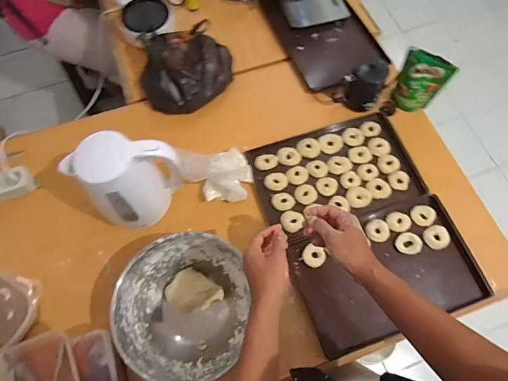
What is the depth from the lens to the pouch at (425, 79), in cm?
84.3
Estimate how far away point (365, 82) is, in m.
0.829
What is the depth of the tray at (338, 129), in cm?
84.3
